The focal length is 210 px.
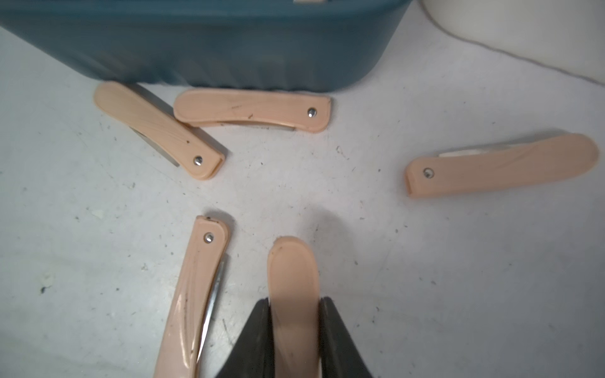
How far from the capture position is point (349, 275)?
12.0cm

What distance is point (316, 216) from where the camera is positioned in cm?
12.7

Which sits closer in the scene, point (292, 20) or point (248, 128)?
point (292, 20)

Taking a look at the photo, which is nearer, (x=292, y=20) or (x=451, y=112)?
(x=292, y=20)

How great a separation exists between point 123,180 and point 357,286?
0.16 meters

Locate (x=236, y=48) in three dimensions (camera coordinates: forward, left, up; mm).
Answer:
(99, 28, 61)

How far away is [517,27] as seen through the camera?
0.382ft

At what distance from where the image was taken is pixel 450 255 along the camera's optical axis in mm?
119

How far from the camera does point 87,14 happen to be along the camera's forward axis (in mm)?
85

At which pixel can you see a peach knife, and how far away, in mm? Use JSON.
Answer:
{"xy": [293, 272], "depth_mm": 90}

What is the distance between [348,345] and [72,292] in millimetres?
162

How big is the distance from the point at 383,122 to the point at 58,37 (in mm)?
176

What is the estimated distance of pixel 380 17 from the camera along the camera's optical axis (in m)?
0.08

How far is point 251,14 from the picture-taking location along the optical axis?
0.08 meters

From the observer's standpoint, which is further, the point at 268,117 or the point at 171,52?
the point at 268,117

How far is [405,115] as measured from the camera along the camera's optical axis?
0.14m

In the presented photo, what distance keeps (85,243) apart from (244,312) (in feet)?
0.36

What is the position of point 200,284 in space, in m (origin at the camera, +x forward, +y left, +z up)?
(0.115, 0.051, -0.048)
